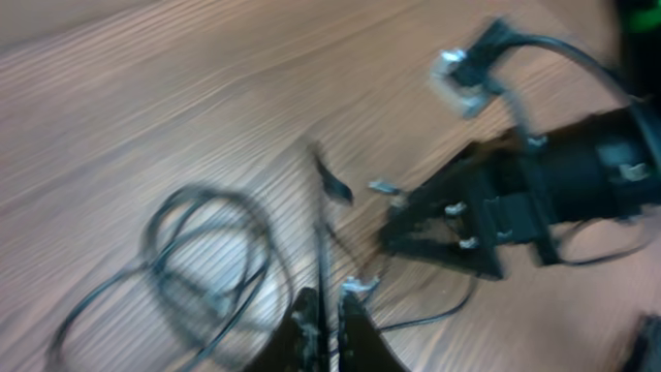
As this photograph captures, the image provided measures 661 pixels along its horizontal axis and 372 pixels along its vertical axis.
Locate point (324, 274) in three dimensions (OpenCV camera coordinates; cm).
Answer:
(-0.7, 9.6, 36.7)

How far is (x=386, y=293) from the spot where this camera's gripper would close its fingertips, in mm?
303

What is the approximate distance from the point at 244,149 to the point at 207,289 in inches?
6.35

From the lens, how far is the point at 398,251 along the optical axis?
22.1 centimetres

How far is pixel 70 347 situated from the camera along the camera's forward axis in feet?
0.931

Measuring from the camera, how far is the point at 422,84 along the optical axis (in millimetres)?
516

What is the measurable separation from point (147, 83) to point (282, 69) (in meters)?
0.167

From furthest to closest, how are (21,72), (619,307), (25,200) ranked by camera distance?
(619,307)
(21,72)
(25,200)

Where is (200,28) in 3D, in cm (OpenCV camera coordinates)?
(-17.4, -21.0, 44.3)

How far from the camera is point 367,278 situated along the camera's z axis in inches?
14.91

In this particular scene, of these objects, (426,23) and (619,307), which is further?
(426,23)

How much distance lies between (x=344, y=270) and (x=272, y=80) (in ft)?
0.856

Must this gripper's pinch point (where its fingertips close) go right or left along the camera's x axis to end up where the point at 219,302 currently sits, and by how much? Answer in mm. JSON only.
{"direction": "left", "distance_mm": 109}

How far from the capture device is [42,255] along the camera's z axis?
302mm

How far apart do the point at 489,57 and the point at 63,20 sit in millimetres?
451

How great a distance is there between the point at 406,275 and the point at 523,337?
6.53 inches

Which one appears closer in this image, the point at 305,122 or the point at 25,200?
the point at 25,200

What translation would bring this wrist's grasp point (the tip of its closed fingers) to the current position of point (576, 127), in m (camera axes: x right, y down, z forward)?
(0.138, -0.067, 0.091)

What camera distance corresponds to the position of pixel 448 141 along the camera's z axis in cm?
48.8

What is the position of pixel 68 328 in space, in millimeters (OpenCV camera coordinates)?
(-228, 123, 288)

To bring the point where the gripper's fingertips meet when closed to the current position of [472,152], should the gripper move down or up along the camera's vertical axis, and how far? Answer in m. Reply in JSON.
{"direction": "up", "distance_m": 0.059}

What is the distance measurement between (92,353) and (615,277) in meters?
0.644

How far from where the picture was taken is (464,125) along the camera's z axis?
50.9 centimetres

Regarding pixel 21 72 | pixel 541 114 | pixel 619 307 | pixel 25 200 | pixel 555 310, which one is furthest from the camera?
pixel 541 114

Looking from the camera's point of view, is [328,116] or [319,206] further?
[328,116]

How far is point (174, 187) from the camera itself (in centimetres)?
35.7

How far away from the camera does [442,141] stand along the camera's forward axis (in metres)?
0.485
